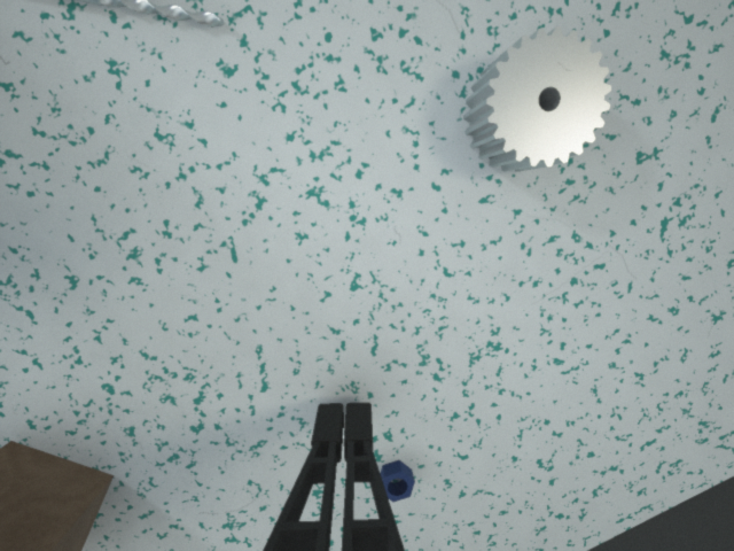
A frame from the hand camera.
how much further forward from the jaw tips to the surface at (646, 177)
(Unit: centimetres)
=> Around 1.4 cm.
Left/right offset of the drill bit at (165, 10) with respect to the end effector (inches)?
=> 2.0 in to the left.
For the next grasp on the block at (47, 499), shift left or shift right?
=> Left.
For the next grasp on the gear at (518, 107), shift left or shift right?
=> Right.
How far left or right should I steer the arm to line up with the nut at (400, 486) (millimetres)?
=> 22 mm to the right.
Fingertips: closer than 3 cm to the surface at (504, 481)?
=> No.
